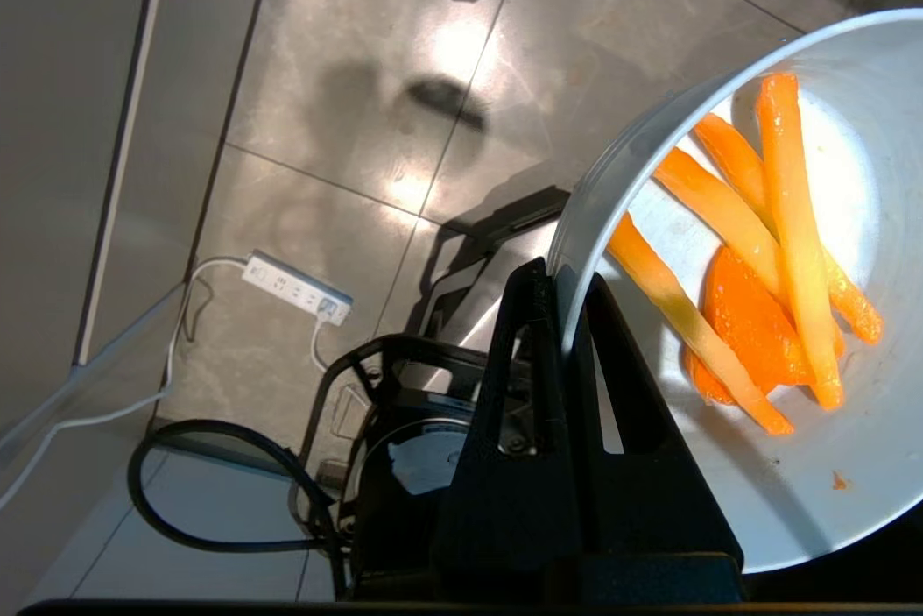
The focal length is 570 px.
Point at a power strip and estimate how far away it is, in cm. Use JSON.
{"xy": [270, 272], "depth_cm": 109.9}
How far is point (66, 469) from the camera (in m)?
0.753
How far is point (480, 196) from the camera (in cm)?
112.0
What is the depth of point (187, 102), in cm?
74.6
